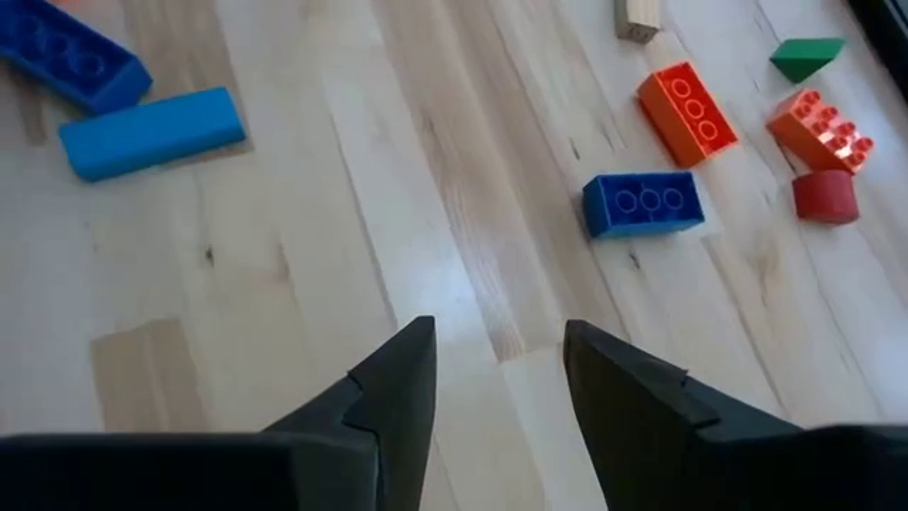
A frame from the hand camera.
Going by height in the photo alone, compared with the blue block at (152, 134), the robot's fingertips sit lower.
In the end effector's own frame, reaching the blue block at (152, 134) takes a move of 15.9 centimetres left, 3.4 centimetres up and 12.9 centimetres forward.
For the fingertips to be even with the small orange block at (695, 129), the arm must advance 20.2 centimetres.
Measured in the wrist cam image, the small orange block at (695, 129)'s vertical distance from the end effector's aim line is 3.0 centimetres up.
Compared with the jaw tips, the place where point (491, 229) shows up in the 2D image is higher.
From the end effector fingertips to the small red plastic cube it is 31.1 centimetres.
